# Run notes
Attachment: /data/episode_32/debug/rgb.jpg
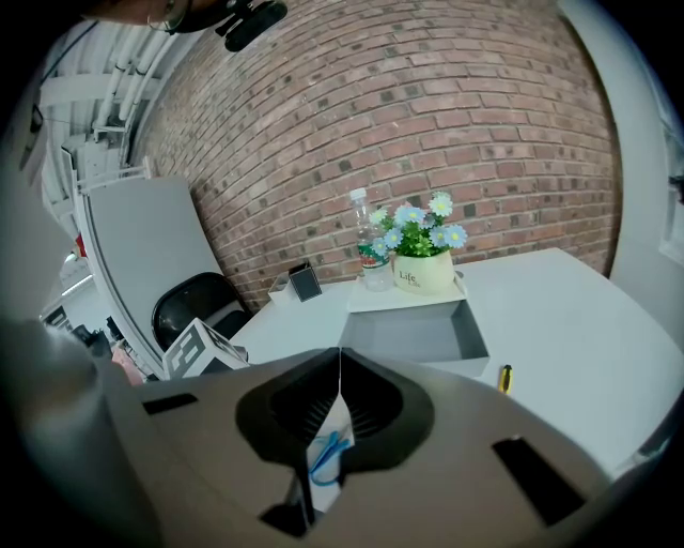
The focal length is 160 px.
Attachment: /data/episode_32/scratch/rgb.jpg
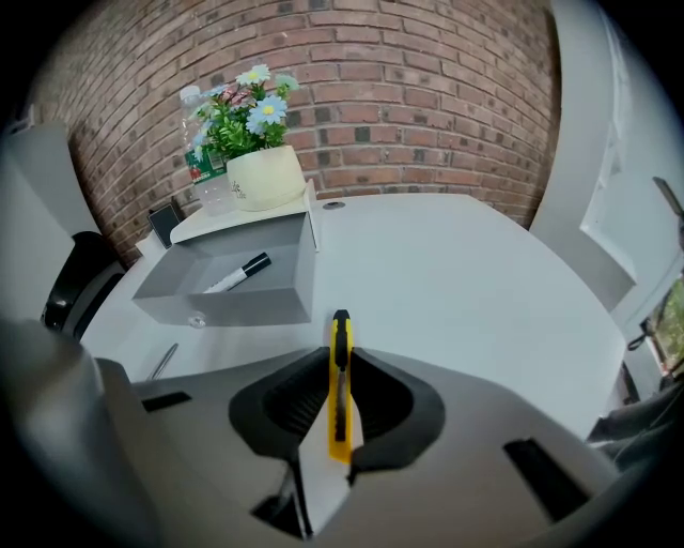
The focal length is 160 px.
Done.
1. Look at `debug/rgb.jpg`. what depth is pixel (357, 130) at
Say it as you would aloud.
Forty-one centimetres.
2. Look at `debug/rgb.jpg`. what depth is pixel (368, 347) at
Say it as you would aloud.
Thirty-one centimetres.
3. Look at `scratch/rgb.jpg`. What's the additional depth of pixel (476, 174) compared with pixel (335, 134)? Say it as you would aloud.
Nine centimetres.
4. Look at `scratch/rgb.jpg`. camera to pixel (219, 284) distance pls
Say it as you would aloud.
Eighteen centimetres.
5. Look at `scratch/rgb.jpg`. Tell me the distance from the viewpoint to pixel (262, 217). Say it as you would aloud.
Twenty centimetres.
